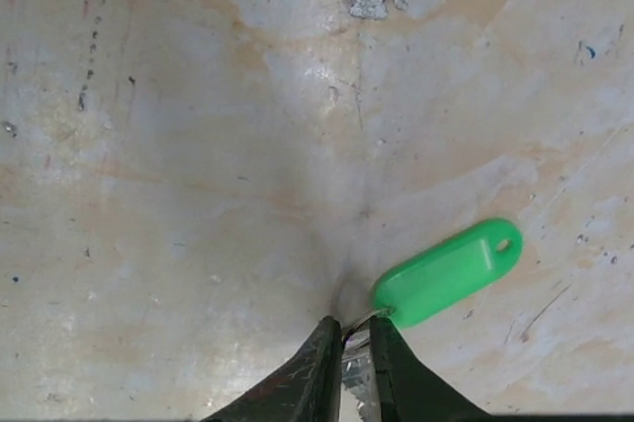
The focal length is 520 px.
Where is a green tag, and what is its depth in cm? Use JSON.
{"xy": [418, 288], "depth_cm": 15.2}
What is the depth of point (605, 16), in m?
0.122
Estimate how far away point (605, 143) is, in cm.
14.5
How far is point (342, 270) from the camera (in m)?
0.142
